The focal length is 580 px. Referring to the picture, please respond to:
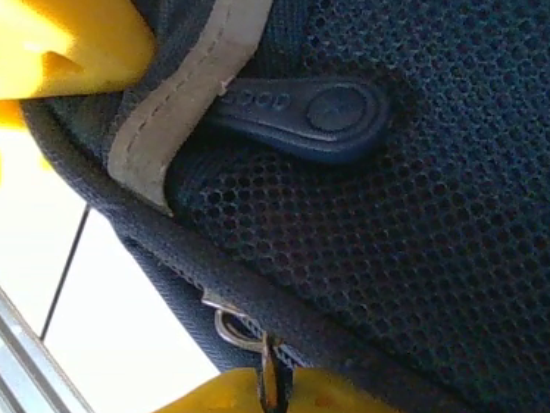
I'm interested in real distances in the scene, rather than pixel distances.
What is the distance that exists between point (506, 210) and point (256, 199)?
0.116 feet

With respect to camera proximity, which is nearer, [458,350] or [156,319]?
[458,350]

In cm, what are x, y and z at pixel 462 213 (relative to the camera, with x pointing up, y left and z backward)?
(-0.1, -2.7, -8.3)

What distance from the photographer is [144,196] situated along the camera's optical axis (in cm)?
8.5

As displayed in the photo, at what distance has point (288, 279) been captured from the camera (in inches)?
3.16

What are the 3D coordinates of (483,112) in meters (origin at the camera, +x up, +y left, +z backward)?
(0.014, -0.030, -0.084)

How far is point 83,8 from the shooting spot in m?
0.088

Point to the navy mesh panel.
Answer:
[533,128]

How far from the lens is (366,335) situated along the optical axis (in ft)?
0.253

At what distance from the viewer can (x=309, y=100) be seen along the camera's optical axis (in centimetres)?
8.6

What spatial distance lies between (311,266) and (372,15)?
40mm

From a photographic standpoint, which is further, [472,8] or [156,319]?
[156,319]

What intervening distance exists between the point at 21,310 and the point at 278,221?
25.0 centimetres

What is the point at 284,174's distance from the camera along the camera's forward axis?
0.280 ft

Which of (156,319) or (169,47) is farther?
(156,319)

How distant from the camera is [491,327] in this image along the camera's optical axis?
78 millimetres

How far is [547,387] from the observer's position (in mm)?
73

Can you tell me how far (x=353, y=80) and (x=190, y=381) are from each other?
0.169 meters
